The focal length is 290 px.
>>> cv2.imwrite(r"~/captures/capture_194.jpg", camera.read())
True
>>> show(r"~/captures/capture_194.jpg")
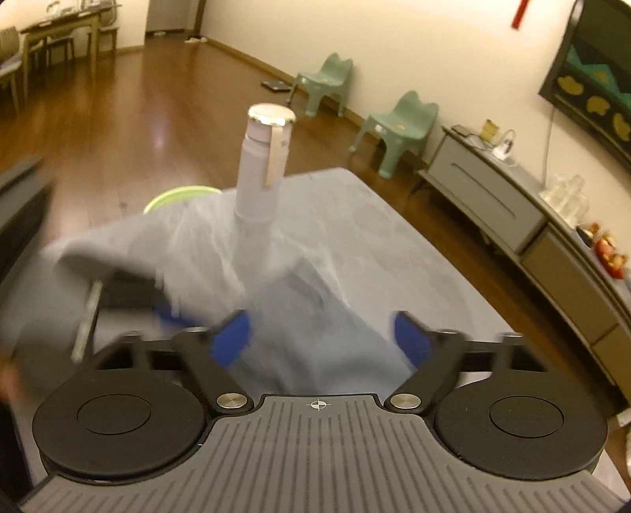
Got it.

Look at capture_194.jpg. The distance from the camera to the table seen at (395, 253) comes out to 0.46 m.
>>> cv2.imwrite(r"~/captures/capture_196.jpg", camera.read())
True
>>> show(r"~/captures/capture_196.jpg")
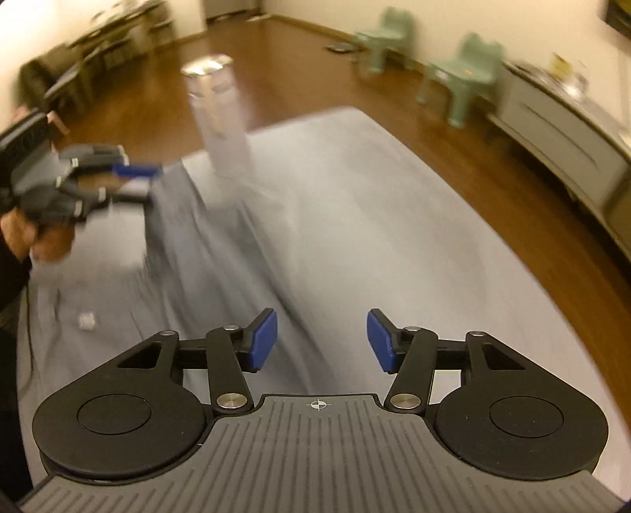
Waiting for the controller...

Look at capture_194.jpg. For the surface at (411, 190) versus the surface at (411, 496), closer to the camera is the surface at (411, 496).
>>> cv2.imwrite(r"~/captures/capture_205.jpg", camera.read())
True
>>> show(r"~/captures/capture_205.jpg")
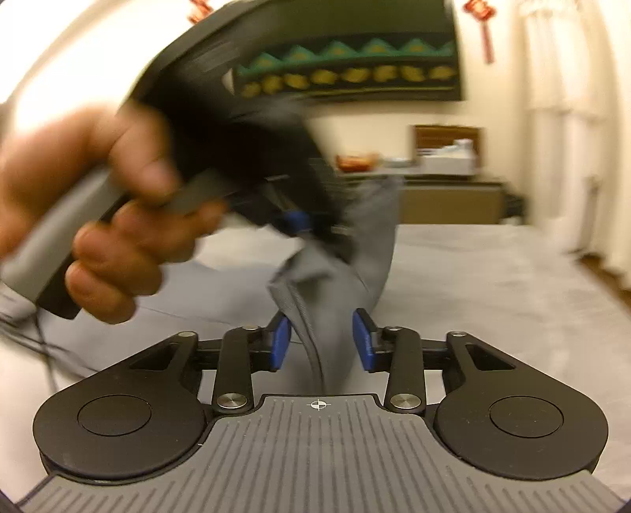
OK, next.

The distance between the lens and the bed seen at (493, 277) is 0.32 m.
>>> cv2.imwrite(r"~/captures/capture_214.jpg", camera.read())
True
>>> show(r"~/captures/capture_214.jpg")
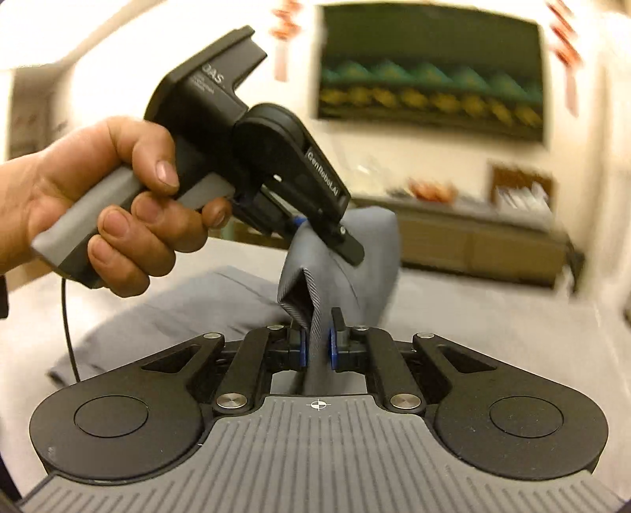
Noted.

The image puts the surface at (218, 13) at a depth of 1.65 m.
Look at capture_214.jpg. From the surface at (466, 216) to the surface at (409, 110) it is 0.66 m.
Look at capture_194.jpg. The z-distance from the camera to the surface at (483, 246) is 1.41 m.
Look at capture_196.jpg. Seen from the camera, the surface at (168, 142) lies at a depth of 1.45 m.
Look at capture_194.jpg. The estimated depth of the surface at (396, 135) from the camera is 1.46 m.
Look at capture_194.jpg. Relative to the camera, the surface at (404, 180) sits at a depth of 1.67 m.
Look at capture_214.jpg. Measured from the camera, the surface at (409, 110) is 1.44 m away.
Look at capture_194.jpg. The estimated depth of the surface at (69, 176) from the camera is 1.06 m.
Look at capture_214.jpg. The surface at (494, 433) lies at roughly 0.05 m from the camera.
